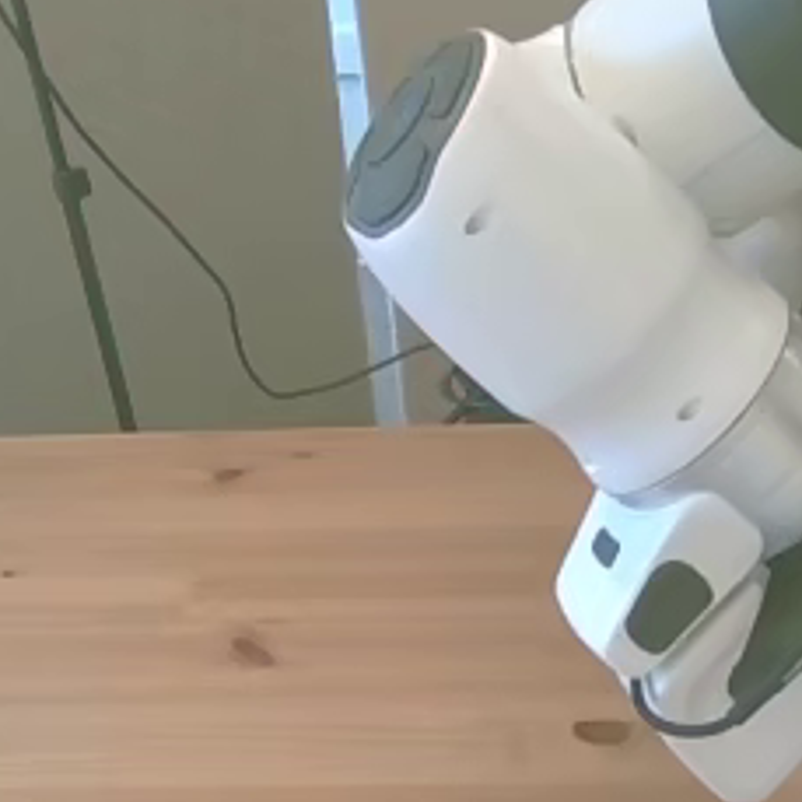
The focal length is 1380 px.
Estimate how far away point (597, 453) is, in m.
0.444
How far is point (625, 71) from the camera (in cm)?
44.1
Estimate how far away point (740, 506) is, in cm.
43.9
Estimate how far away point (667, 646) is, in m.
0.467
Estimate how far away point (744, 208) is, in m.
0.465
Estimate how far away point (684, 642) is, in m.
0.467
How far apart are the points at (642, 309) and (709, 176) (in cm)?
6.9
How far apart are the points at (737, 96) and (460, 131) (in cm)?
9.2
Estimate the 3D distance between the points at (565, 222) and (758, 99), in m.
0.078
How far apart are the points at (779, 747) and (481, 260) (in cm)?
21.5
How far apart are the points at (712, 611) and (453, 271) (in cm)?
14.7
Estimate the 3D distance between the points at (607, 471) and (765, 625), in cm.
8.7
